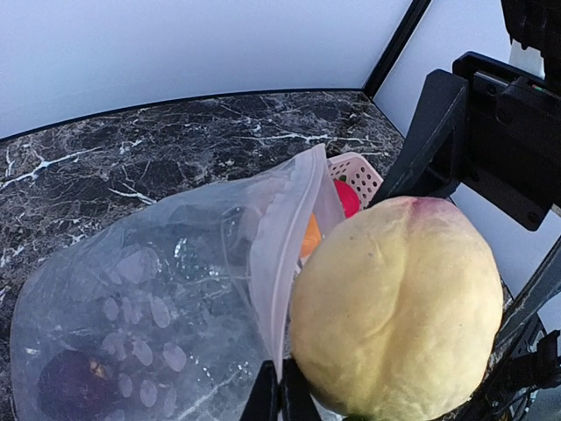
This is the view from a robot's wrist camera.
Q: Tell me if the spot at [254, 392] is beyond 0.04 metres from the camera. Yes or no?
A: yes
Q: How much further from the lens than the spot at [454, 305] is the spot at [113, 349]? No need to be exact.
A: around 0.20 metres
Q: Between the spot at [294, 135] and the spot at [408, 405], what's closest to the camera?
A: the spot at [408, 405]
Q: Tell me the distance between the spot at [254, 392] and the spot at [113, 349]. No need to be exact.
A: around 0.28 metres
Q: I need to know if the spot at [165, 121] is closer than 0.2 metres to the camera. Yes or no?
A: no
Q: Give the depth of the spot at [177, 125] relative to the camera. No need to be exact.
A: around 0.49 metres
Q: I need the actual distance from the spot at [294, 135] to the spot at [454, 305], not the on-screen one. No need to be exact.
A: around 0.52 metres
